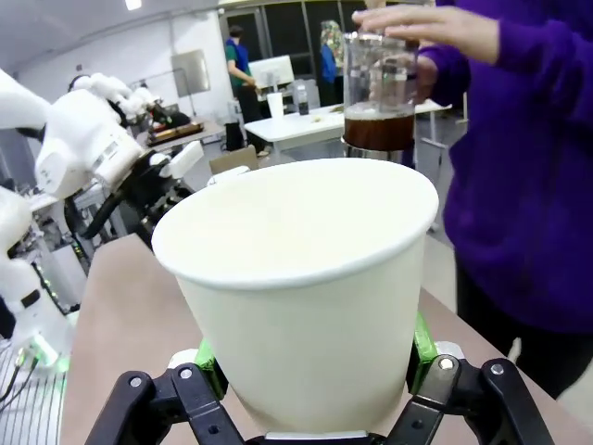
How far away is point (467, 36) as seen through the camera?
10.20 inches

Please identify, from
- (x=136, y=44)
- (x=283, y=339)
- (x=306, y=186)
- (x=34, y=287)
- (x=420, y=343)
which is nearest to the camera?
(x=283, y=339)

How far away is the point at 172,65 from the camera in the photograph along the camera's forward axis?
513.8 cm

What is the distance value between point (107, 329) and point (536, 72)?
0.73 m

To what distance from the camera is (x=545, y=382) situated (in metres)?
0.43

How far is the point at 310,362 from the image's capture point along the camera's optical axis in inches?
3.00

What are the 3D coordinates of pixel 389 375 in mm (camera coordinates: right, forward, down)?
(28, 91, 43)

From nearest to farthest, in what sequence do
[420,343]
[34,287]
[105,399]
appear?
[420,343] → [105,399] → [34,287]

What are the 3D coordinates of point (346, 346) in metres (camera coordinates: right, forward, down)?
(0.012, 0.075, 0.027)

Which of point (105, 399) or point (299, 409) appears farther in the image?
point (105, 399)

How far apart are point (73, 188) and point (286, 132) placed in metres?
1.27

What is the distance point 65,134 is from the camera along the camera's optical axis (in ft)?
1.36

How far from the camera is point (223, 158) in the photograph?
20.73 inches

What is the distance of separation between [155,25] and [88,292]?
5816mm

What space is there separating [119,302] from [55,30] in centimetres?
521.3

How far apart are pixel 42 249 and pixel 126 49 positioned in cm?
444.3

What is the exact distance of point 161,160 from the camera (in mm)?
447

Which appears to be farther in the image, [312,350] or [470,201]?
[470,201]

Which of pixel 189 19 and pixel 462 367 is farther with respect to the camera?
pixel 189 19

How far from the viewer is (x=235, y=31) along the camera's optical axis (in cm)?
382.0

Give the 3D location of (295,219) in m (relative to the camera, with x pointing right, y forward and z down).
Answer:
(0.000, 0.134, -0.004)

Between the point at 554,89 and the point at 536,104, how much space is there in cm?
6.2

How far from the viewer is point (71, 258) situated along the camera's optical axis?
198.6cm
